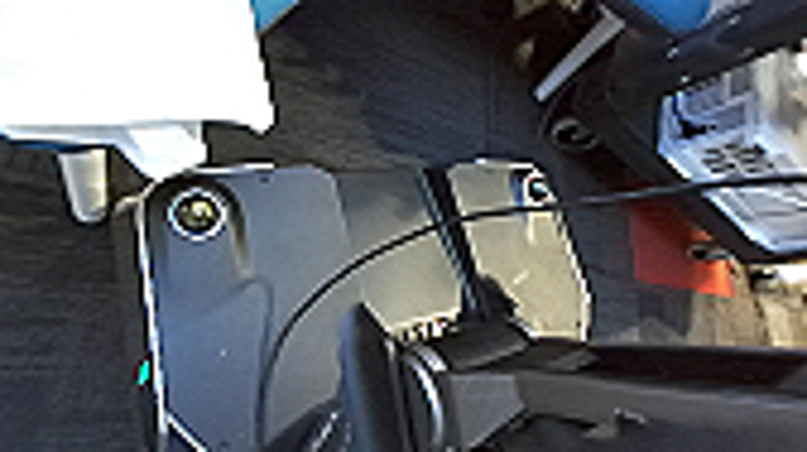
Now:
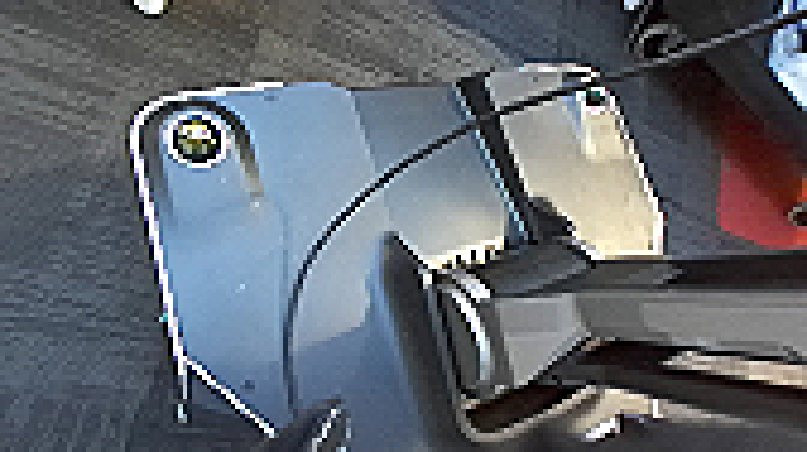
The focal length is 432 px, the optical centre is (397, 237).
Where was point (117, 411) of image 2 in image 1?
out of view
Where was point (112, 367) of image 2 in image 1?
out of view
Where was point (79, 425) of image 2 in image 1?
out of view
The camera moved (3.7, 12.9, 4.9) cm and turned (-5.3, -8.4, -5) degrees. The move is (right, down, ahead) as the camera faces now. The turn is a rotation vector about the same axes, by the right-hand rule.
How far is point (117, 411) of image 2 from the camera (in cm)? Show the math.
Match in image 1: out of view, so can't triangulate
Depth by eye ~ 61.0 cm
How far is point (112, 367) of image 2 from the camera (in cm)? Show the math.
Match in image 1: out of view, so can't triangulate
Depth by eye ~ 61.3 cm
